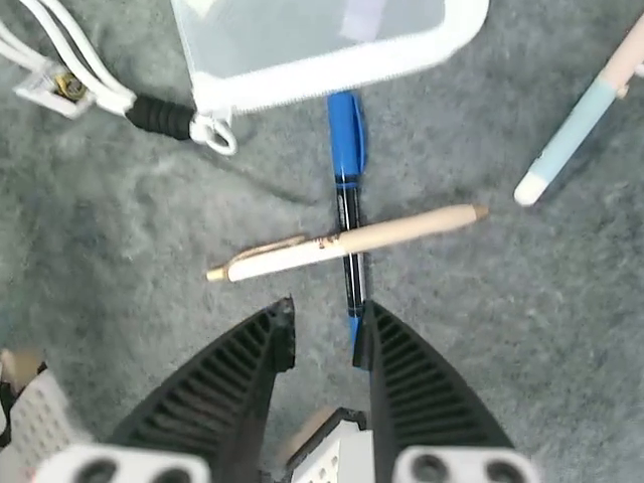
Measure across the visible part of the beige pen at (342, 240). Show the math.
Real size ≈ 14.8 cm
Edges: (206, 272), (486, 208)
Size in pixels = √((486 - 206)² + (272 - 208)²) = 287 px
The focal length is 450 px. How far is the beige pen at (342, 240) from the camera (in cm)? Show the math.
Distance = focal length · real size / size in pixels = 450 · 14.8 / 287 = 23.2 cm
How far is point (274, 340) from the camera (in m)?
0.119
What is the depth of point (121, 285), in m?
0.254
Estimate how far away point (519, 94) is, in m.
0.214
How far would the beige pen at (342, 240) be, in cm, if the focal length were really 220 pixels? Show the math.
Distance = focal length · real size / size in pixels = 220 · 14.8 / 287 = 11.3 cm
